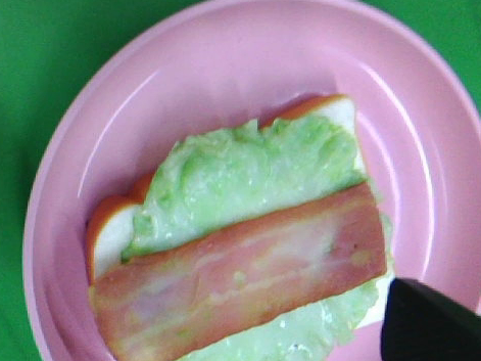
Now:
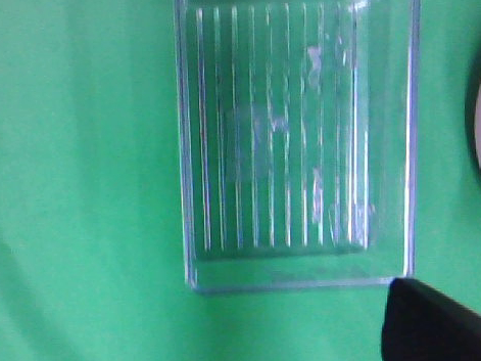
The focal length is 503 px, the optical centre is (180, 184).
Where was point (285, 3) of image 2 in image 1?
out of view
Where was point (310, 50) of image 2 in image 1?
out of view
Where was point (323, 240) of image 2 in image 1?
out of view
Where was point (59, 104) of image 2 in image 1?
out of view
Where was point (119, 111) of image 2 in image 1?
out of view
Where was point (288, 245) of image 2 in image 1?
out of view
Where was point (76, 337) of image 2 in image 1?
out of view
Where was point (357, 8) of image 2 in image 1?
out of view
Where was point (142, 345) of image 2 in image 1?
out of view
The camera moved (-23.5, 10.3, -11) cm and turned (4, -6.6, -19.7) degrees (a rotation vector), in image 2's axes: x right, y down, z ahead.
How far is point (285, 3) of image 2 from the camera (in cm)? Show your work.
Same point in image 1: out of view, so can't triangulate
Depth by eye ≈ 32.1 cm
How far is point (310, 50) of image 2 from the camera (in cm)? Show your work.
Same point in image 1: out of view, so can't triangulate
Depth by eye ≈ 32.6 cm
